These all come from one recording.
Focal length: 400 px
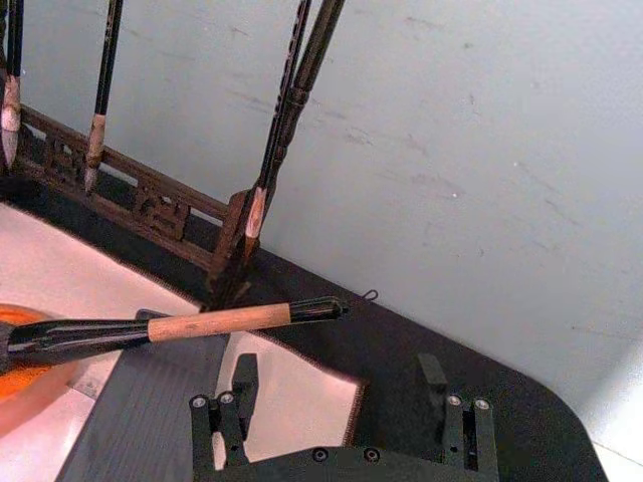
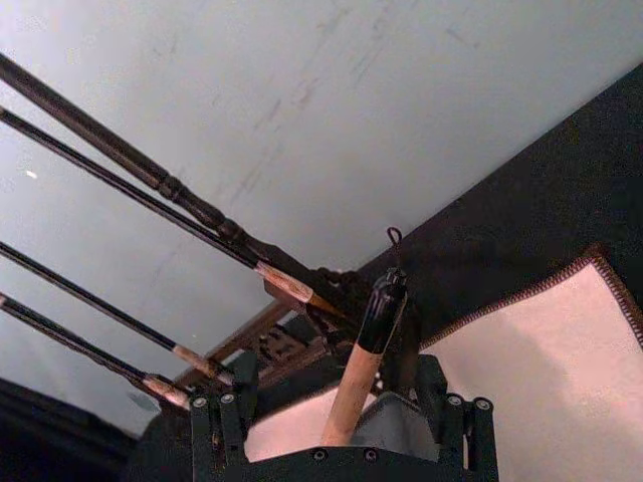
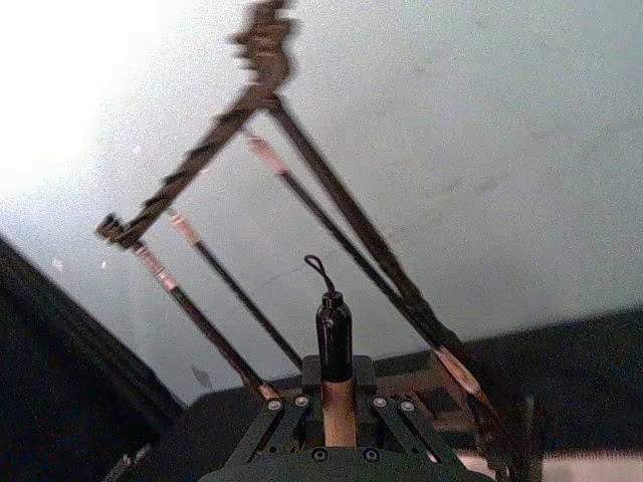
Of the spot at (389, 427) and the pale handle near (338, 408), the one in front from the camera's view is the spot at (389, 427).
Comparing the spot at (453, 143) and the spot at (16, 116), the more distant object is the spot at (16, 116).
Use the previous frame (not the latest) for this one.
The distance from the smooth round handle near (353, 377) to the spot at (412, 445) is 5 centimeters.
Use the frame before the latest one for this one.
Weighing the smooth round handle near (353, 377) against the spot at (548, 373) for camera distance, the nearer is the smooth round handle near (353, 377).
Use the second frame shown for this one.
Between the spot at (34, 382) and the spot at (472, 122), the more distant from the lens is the spot at (34, 382).
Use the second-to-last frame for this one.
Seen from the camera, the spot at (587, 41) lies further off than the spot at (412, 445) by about 9 centimeters.
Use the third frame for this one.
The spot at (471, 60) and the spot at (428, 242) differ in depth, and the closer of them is the spot at (471, 60).
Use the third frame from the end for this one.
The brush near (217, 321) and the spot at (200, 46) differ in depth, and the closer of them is the brush near (217, 321).
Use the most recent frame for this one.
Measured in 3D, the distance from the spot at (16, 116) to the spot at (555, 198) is 80 centimeters.
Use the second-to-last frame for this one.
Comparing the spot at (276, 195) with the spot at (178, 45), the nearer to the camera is the spot at (178, 45).
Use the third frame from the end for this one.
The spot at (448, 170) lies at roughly 41 centimeters from the camera.
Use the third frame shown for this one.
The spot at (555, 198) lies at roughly 34 centimeters from the camera.
